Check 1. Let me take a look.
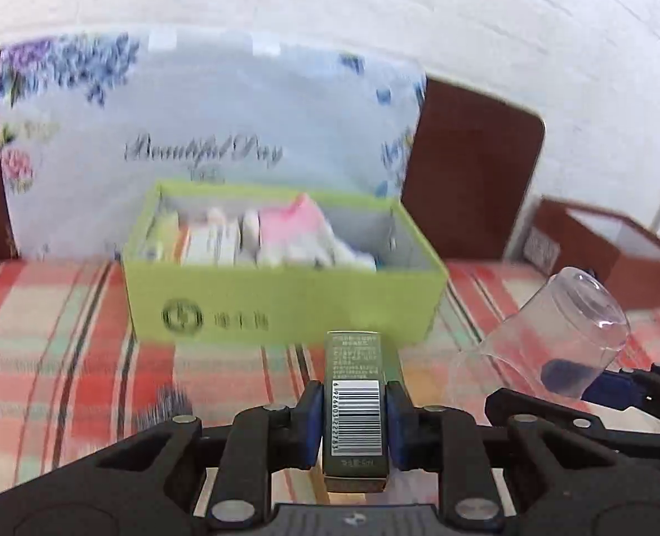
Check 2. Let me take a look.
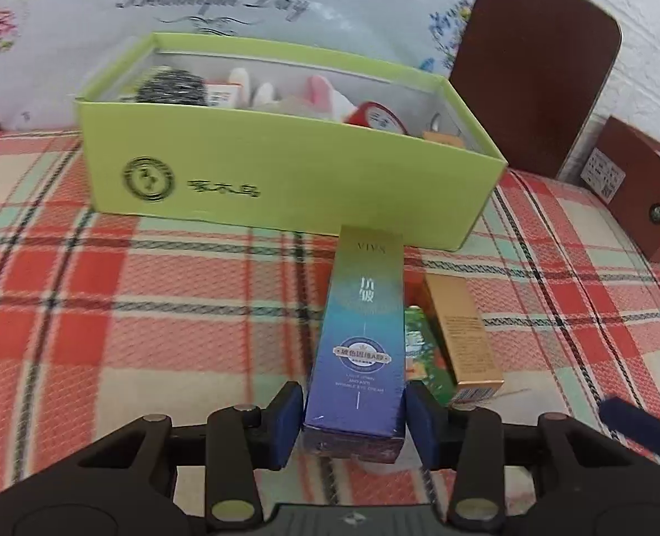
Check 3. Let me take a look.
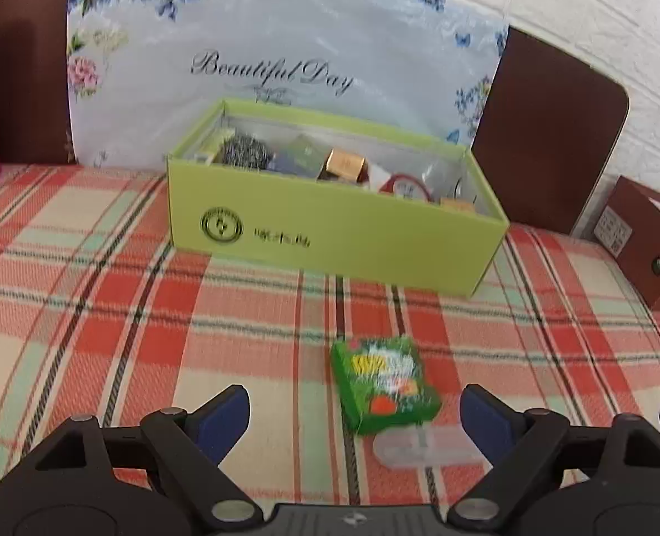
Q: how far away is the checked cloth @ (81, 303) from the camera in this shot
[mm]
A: 279
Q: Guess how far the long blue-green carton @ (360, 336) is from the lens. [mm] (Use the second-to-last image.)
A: 156
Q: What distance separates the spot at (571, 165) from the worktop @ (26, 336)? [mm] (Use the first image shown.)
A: 775
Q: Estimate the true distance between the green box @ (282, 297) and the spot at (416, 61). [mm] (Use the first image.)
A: 323
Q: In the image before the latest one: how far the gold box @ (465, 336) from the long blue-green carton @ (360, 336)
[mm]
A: 97
